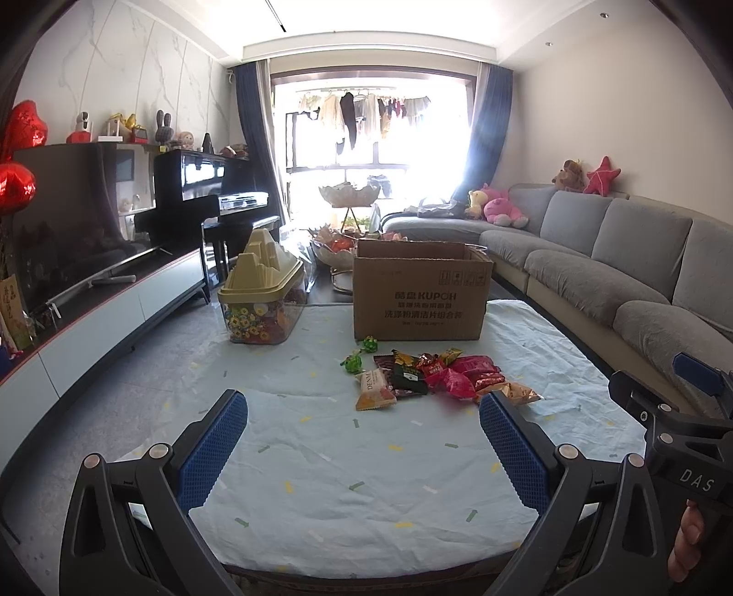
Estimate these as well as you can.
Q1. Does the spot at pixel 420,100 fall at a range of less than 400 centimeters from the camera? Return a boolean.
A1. True

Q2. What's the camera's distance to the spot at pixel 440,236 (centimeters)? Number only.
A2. 204.2

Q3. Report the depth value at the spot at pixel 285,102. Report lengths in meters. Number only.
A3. 2.790

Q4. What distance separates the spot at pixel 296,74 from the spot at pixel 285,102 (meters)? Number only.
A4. 0.674

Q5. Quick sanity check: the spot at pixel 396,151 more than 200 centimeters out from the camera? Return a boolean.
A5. True

